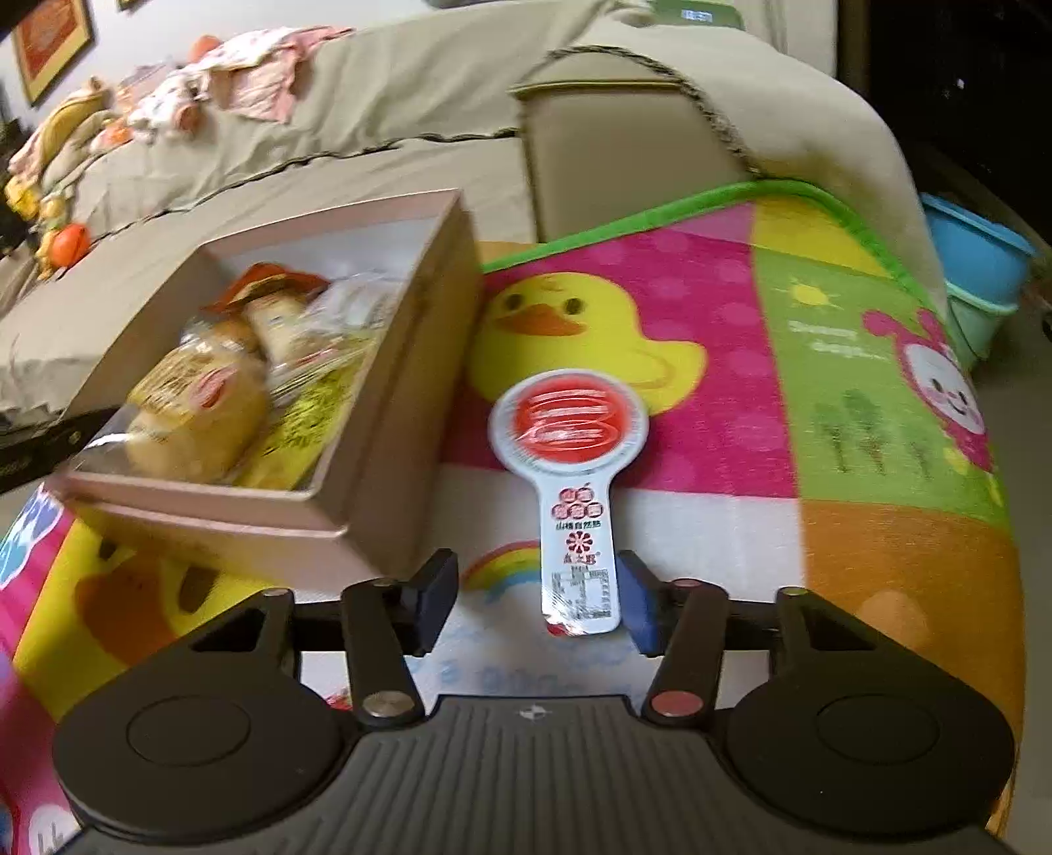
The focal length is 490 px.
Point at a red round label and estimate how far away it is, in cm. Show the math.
Pixel: (567, 417)
Edge pixels: (514, 418), (629, 418)
Apparent size = 629 - 514 = 115 px
Actual size ~ 4.5 cm
Depth = focal length * actual size / apparent size = 490 * 4.5 / 115 = 19.2 cm
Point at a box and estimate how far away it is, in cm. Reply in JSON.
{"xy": [345, 529], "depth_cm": 12.9}
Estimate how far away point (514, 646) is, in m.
0.153
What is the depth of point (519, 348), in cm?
24.8
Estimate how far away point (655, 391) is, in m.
0.219
